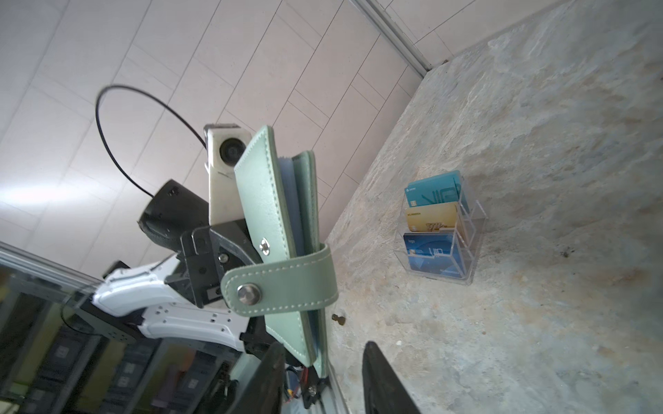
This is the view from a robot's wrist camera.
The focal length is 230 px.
Q1. Could you estimate how far the spot at pixel (428, 65) is from the camera?
1. 0.71 metres
2. 0.50 metres
A1. 1

Q2. Estimate the distance that separates the spot at pixel (428, 65) and the spot at pixel (349, 84).
1. 0.54 metres
2. 1.14 metres
3. 2.41 metres
4. 0.25 metres
A2. 4

Q3. which is nearer, the spot at pixel (534, 112) or the spot at pixel (349, 84)
1. the spot at pixel (349, 84)
2. the spot at pixel (534, 112)
A3. 2

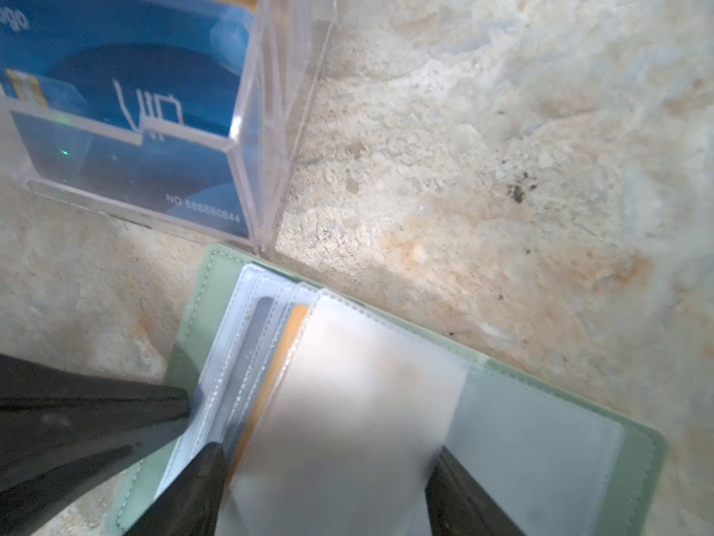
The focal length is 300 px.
Q4. Could you estimate how far the spot at pixel (569, 52) is from the camera?
1. 0.13 metres
2. 0.03 metres
3. 0.07 metres
A4. 1

Q5. Estimate the distance that separates the spot at pixel (217, 273) and the spot at pixel (360, 251).
1. 0.09 metres
2. 0.05 metres
A5. 2

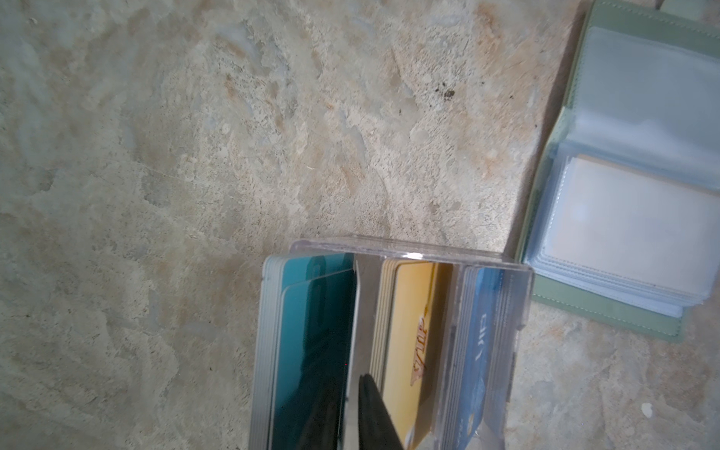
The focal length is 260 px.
Q6. Could you estimate how far the spot at pixel (565, 128) is from the camera?
1. 0.08 metres
2. 0.15 metres
3. 0.03 metres
4. 0.05 metres
A6. 2

Q7. Estimate the distance that separates the spot at pixel (565, 128) and the spot at pixel (632, 414).
1. 0.17 metres
2. 0.09 metres
A7. 1

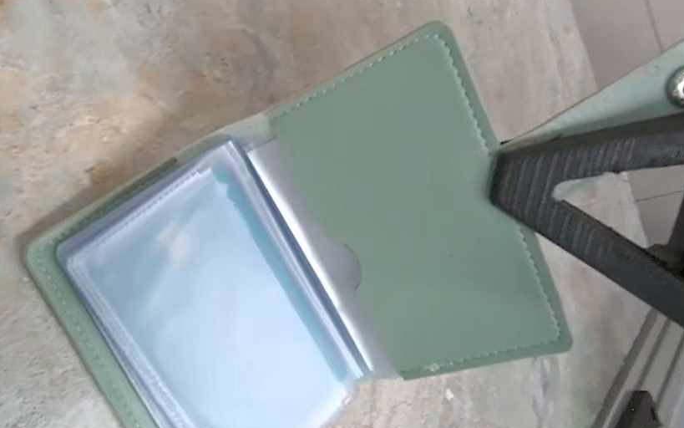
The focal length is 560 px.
Q8. Could you estimate how far the spot at pixel (346, 39) is from the camera?
1. 0.12 metres
2. 0.30 metres
3. 0.19 metres
A8. 2

Q9. Estimate the distance that separates the spot at pixel (313, 334) and the spot at pixel (346, 39).
1. 0.30 metres
2. 0.17 metres
A9. 2

